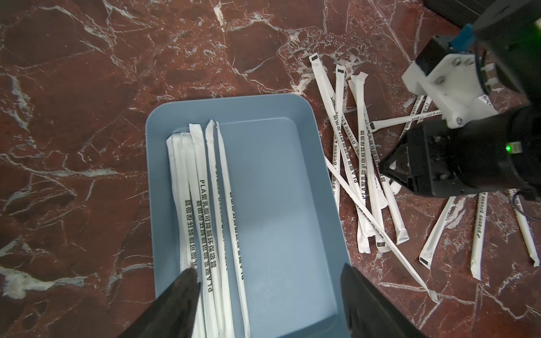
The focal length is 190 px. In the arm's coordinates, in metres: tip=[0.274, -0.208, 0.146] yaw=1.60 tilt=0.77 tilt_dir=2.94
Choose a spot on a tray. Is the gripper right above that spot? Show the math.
Tray: pixel (294, 251)
Spot straight below the gripper: (246, 247)
Gap right in the picture ≈ 0.057 m
Gap up in the picture ≈ -0.006 m
Picture right, in the arm's axes = (cos(yaw), sin(yaw)) = (cos(1.60), sin(1.60)) = (-0.029, 1.000)
Picture up, in the arm's axes = (-sin(yaw), cos(yaw)) = (-1.000, -0.029)
Move = gap right · picture right + gap up · picture up = 0.057 · (-0.029, 1.000) + (-0.006) · (-1.000, -0.029) = (0.004, 0.057) m
Target = tip + move = (0.274, -0.208) + (0.004, 0.057) = (0.278, -0.151) m
Distance to move = √(0.004² + 0.057²) = 0.057 m
Lined up (within 0.02 m)? 0.057 ≥ 0.02, so no
